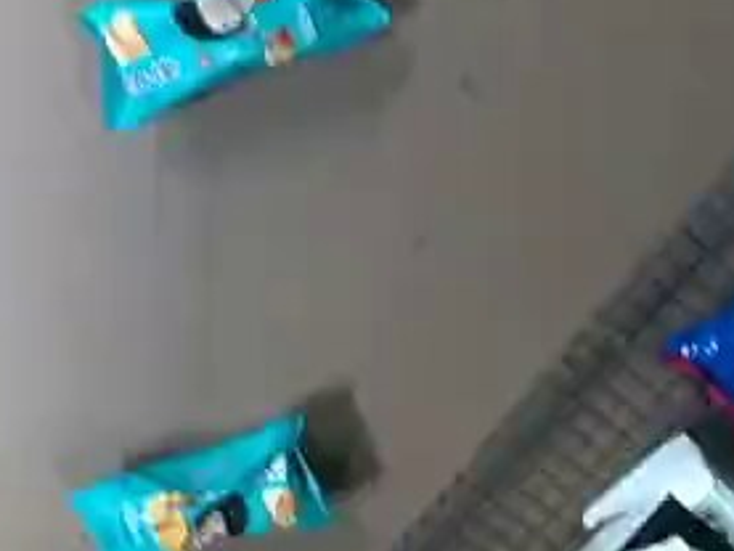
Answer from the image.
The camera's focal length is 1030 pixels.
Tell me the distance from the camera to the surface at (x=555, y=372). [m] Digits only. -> 0.500
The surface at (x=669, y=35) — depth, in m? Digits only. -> 0.466
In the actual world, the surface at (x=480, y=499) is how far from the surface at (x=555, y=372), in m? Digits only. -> 0.073
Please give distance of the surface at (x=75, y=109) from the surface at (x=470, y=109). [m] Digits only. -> 0.184
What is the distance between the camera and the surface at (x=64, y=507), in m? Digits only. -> 0.518
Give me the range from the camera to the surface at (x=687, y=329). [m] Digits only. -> 0.458
